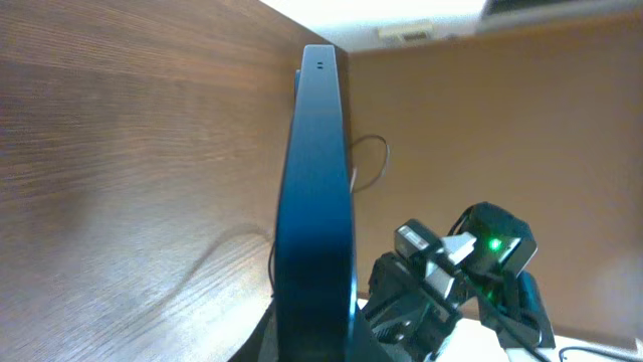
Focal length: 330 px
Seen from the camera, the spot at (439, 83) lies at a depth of 37.4 inches.
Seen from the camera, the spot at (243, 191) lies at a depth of 20.0 inches.
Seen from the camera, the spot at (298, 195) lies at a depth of 2.7 inches.
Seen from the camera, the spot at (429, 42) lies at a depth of 36.5 inches.
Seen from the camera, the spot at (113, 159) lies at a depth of 12.1 inches.
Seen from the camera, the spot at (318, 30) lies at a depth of 29.8 inches.
